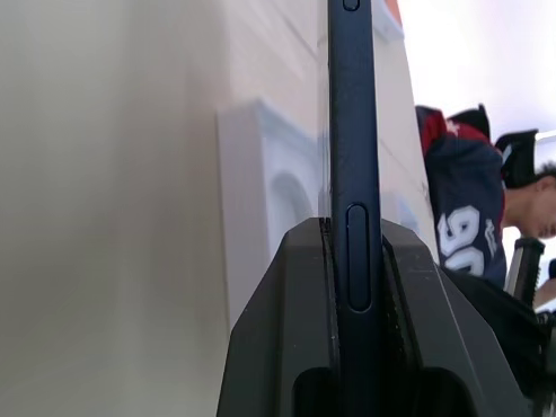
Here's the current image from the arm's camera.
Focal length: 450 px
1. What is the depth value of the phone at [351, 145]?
0.080 meters
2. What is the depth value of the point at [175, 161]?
0.168 meters
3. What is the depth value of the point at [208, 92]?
0.193 meters
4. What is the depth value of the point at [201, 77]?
0.191 meters
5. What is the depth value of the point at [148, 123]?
0.158 meters
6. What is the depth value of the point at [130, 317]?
0.136 meters
